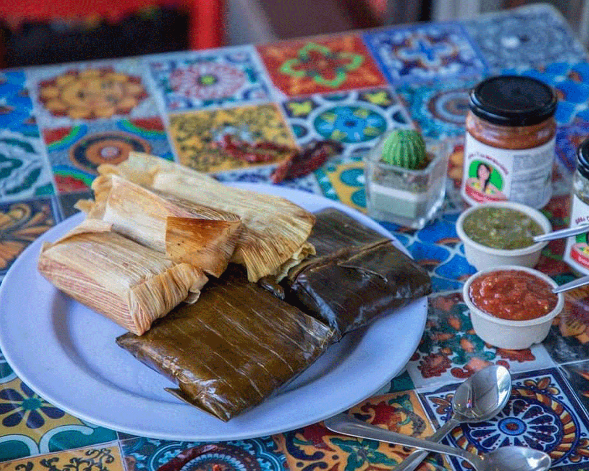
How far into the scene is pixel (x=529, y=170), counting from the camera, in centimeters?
108.1 centimeters
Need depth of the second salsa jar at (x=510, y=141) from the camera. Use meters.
1.064 meters
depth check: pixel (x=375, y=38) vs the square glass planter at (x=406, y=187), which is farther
pixel (x=375, y=38)
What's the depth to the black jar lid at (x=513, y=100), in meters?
1.066 meters
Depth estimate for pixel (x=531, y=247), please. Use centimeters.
103.6 centimeters
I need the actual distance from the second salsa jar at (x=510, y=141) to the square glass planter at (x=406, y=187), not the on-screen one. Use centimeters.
9.1 centimeters
